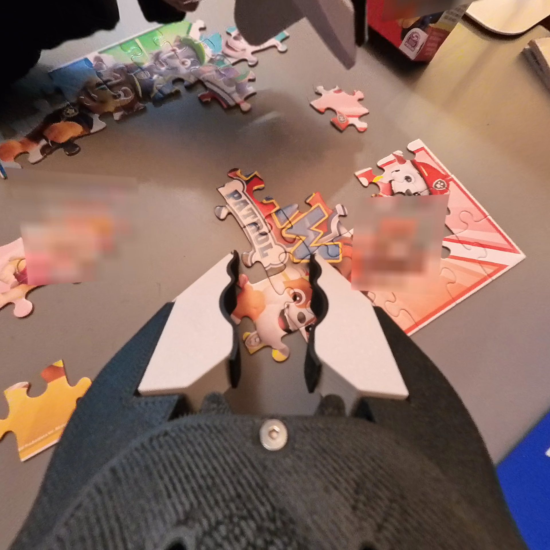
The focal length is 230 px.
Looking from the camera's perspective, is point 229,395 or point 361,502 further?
point 229,395

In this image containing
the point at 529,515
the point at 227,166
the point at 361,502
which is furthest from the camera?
the point at 227,166

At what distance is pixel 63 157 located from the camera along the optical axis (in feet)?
0.566

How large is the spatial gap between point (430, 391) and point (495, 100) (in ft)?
0.911

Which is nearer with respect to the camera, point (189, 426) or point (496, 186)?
point (189, 426)

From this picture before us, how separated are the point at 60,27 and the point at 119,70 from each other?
5.1 cm

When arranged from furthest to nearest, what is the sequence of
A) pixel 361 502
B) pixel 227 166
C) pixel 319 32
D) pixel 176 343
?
pixel 227 166, pixel 319 32, pixel 176 343, pixel 361 502

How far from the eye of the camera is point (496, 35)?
8.93 inches

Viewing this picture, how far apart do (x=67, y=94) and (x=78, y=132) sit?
42 mm

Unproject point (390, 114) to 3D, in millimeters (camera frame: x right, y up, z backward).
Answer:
(98, 136, -195)

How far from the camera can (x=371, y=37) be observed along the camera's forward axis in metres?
0.219

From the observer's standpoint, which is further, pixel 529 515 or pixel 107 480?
pixel 529 515

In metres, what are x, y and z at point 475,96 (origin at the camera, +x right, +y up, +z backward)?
(0.177, 0.157, -0.204)

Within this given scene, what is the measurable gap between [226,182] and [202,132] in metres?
0.051

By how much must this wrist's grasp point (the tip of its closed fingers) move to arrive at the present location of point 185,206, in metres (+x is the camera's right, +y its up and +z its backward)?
(-0.065, 0.035, -0.013)

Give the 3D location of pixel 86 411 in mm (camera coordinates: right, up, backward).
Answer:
(-47, -34, -57)

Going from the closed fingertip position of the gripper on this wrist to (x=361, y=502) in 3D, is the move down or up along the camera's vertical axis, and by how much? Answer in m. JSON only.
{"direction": "down", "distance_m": 0.055}

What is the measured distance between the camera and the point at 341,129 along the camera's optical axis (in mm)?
189

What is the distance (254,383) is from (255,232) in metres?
0.098

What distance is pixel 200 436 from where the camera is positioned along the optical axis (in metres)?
0.049

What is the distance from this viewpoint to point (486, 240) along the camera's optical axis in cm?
16.6

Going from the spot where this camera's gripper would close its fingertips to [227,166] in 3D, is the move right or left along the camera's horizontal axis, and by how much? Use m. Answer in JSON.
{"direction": "left", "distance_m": 0.036}

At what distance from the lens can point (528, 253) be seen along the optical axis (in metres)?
0.164

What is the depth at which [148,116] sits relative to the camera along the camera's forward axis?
0.609ft

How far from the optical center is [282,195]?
17.1cm

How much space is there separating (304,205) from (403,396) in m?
0.137

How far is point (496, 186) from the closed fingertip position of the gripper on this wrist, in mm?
183
